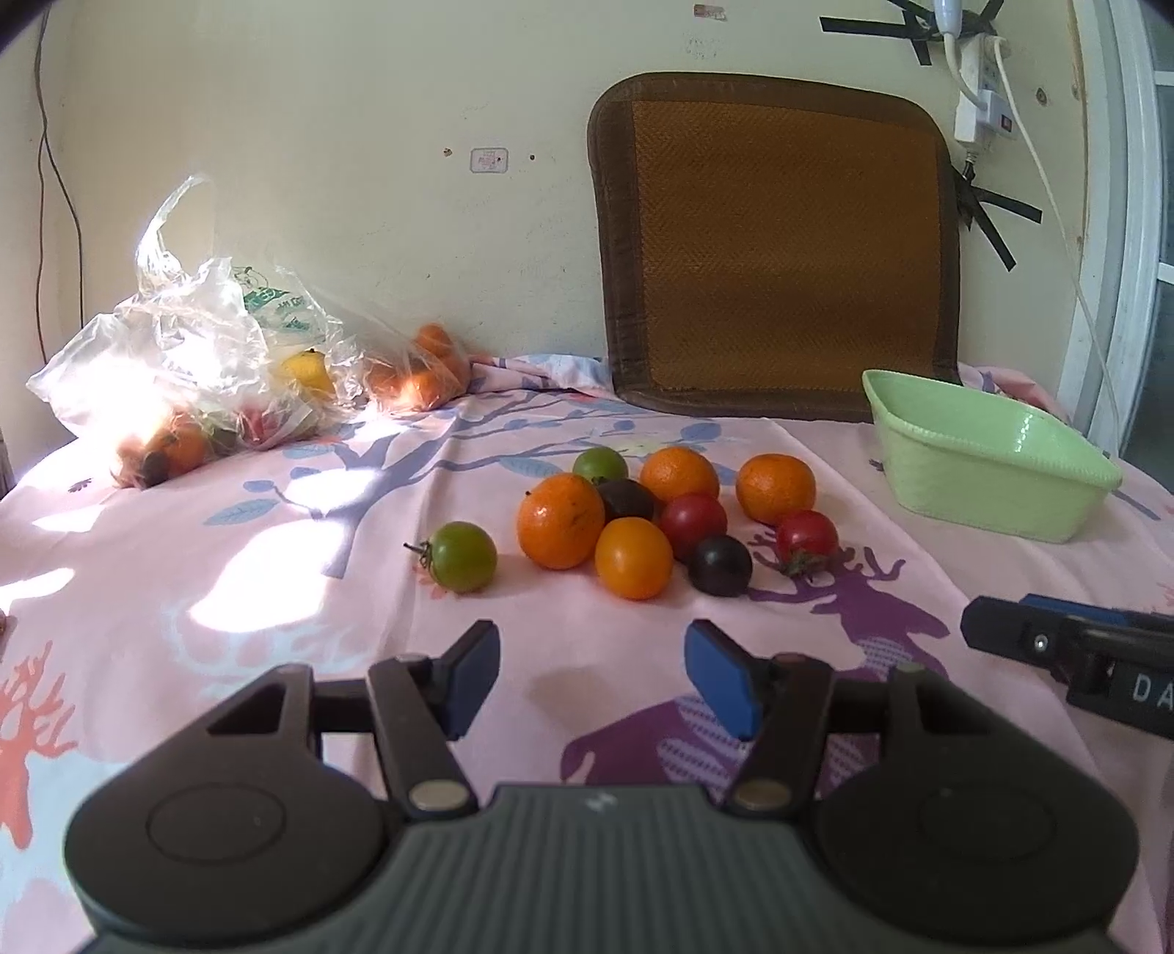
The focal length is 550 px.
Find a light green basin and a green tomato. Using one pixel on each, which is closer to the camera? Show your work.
Light green basin: at (984, 461), depth ≈ 23.6 cm
Green tomato: at (461, 555), depth ≈ 20.0 cm
Comparison: 20.0 < 23.6
Closer: green tomato
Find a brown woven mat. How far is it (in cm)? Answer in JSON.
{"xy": [777, 249], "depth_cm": 44.8}
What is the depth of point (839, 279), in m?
0.46
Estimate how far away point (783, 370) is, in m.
0.49
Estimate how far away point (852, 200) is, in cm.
42.4
